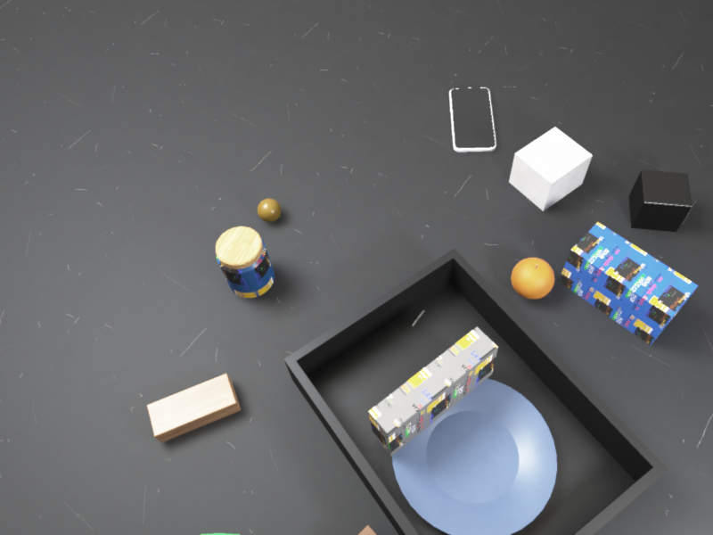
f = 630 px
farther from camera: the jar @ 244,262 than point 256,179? no
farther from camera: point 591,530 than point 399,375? no
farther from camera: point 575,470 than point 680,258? no
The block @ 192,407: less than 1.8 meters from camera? yes
